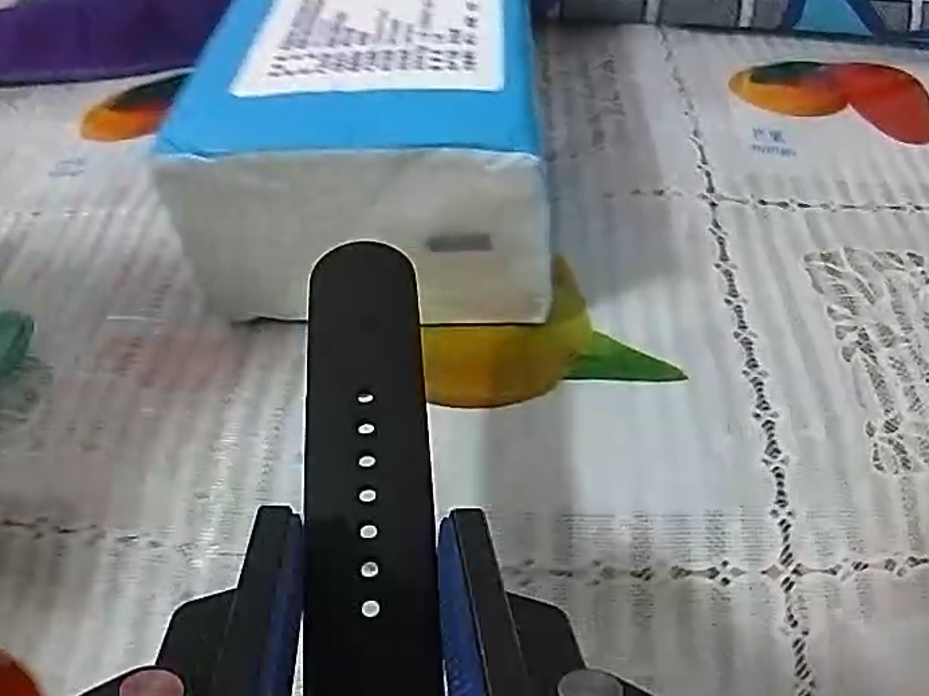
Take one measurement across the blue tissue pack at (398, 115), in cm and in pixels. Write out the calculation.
Actual span ≈ 8.8 cm
Opposite edges: (162, 126), (538, 109)
Span in pixels = √((538 - 162)² + (126 - 109)²) = 376 px
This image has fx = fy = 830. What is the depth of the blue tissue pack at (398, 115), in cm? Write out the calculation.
Distance from the camera = focal length · actual span / span in pixels = 830 · 8.8 / 376 = 19.4 cm
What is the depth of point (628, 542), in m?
0.160
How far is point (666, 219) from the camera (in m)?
0.227
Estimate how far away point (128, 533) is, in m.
0.178
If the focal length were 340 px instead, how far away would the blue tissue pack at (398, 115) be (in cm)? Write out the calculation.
Distance from the camera = focal length · actual span / span in pixels = 340 · 8.8 / 376 = 8.0 cm
